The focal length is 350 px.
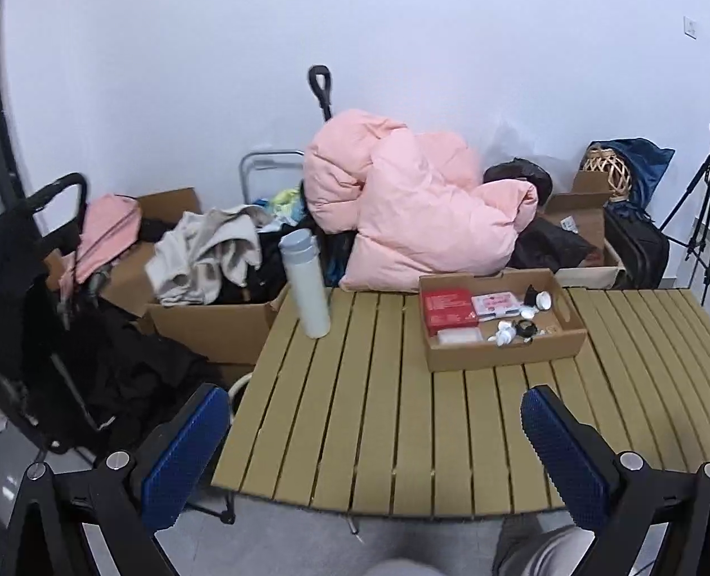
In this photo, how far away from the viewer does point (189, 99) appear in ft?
3.486

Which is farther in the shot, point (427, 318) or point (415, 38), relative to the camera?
point (415, 38)

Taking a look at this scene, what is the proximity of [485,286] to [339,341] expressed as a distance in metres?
0.339

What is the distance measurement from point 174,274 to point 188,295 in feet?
0.242

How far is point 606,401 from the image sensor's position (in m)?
0.481

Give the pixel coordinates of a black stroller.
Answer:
(39, 295)

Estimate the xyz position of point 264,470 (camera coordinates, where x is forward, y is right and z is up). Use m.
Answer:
(0.482, -0.146, -0.288)

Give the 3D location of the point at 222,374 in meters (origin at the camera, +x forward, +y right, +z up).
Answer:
(0.921, -0.382, -0.247)

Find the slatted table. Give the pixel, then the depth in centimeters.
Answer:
[376,424], 53.5 centimeters

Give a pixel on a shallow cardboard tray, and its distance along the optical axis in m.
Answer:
(511, 355), 0.572 m

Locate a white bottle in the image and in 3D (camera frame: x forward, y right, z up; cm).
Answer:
(306, 284), at (63.7, -9.1, 0.7)

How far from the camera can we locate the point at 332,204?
874 millimetres

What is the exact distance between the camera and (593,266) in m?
0.827

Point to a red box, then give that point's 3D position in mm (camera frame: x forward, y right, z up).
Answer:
(446, 307), at (688, 185, -39)

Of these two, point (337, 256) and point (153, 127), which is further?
point (153, 127)

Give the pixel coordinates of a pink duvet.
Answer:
(409, 205)

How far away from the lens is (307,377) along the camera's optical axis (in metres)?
0.633

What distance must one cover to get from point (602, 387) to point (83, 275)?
1.553 metres

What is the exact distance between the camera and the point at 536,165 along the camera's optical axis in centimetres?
92.6

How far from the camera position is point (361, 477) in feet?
1.515

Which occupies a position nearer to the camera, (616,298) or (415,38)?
(616,298)

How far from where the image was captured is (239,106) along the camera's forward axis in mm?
1073

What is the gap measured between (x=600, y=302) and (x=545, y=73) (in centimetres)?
78.9
